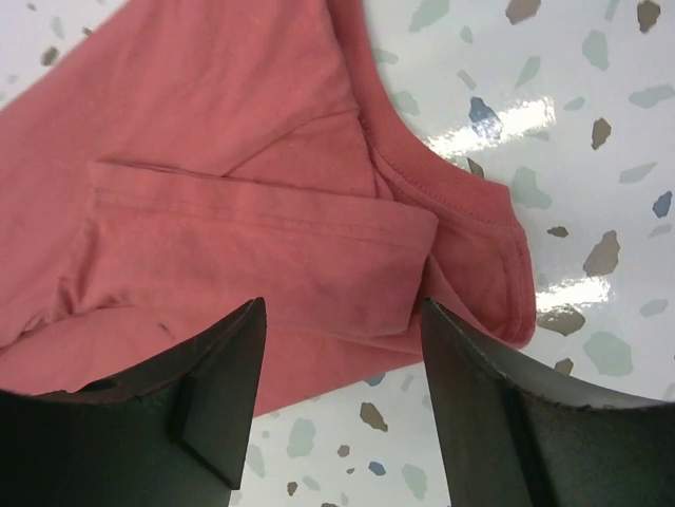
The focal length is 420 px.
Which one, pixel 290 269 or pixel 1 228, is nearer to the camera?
pixel 290 269

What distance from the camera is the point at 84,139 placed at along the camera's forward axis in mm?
247

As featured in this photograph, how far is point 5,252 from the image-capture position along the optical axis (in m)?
0.276

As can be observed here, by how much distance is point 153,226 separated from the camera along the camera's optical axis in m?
0.243

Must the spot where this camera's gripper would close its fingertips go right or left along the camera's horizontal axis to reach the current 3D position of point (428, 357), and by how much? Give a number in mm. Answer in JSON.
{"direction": "right", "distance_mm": 29}

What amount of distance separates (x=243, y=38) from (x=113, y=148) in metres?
0.102

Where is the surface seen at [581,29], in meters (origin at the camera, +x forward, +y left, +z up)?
(0.175, -0.101, 0.099)

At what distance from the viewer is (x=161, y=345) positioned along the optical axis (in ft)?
0.835

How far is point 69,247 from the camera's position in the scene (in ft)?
0.859

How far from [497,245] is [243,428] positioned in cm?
13.4

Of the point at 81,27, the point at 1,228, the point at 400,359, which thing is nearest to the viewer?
the point at 400,359

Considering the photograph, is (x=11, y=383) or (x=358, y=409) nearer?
(x=358, y=409)

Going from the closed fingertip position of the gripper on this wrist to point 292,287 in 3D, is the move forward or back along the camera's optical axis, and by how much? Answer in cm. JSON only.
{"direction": "forward", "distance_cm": 7.1}

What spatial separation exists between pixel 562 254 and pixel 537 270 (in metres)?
0.013

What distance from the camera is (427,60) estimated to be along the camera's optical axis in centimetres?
19.3

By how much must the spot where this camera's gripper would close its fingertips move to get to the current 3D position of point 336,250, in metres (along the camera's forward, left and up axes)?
(0.063, 0.003, 0.023)

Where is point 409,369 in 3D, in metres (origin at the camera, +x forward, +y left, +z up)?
(0.217, -0.033, -0.057)

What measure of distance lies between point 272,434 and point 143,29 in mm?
241

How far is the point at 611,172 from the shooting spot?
0.180 m

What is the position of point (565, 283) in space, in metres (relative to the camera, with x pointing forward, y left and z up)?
(0.191, -0.102, -0.011)

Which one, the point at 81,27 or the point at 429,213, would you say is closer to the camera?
the point at 429,213

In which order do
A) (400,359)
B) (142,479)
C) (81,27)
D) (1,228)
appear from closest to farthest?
(142,479) → (400,359) → (81,27) → (1,228)

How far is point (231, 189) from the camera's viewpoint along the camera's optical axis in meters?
0.227

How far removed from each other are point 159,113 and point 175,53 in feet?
0.109

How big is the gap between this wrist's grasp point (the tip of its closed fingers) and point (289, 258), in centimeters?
8.0

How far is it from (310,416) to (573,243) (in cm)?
16.4

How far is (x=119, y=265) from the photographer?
0.832ft
